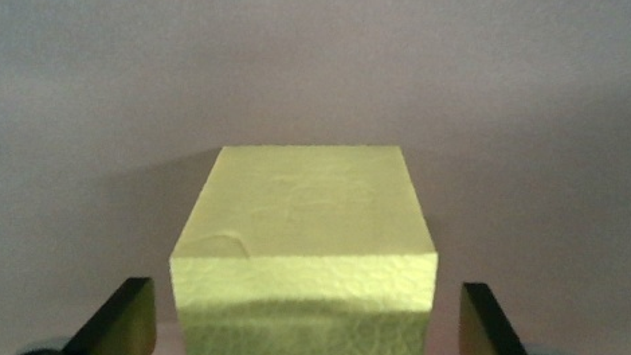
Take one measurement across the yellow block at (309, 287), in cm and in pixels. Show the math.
Physical size ≈ 5.9 cm
Endpoints: (173, 287), (434, 287)
Size in pixels = 434 − 173 = 261 px
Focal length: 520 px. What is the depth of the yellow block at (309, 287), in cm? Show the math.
Depth = focal length × physical size / size in pixels = 520 × 5.9 / 261 = 11.8 cm
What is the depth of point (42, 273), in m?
0.187
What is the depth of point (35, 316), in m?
0.193
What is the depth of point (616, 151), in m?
0.177
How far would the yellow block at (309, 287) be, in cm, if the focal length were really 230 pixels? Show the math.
Depth = focal length × physical size / size in pixels = 230 × 5.9 / 261 = 5.2 cm
